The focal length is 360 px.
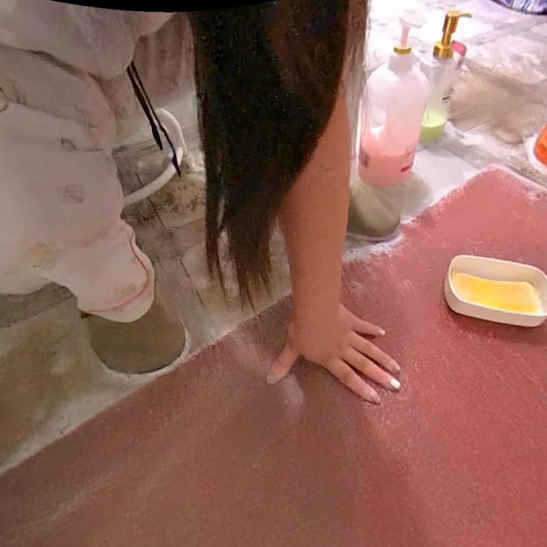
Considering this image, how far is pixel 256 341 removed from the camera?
453mm

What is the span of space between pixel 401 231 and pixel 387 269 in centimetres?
7.4

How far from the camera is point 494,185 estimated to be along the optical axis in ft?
1.972

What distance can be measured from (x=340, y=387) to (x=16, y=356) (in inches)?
15.89

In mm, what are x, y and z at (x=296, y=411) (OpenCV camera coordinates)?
(27, 153, 402)

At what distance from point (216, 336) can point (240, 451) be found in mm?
140

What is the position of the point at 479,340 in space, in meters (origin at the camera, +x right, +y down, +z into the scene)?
(0.256, 0.084, 0.428)

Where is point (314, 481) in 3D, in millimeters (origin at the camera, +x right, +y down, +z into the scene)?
(43, 211, 366)

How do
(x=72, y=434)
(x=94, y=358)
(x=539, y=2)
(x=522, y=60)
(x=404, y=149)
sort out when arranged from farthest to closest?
(x=539, y=2) → (x=522, y=60) → (x=404, y=149) → (x=94, y=358) → (x=72, y=434)

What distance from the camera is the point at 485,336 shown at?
1.415 feet

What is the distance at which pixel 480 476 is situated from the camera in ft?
1.117

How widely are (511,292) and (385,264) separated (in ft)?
0.550

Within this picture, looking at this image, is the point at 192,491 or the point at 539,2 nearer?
the point at 192,491

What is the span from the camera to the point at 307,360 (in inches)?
16.53

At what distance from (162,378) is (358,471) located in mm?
243

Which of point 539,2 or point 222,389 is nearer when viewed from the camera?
point 222,389

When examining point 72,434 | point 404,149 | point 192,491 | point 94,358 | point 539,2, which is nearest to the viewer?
point 192,491

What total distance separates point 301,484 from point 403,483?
0.333 feet

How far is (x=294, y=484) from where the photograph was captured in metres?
0.369

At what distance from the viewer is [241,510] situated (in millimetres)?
362

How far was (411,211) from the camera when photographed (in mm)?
576

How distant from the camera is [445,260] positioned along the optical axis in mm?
506

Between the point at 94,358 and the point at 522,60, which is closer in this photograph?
the point at 94,358
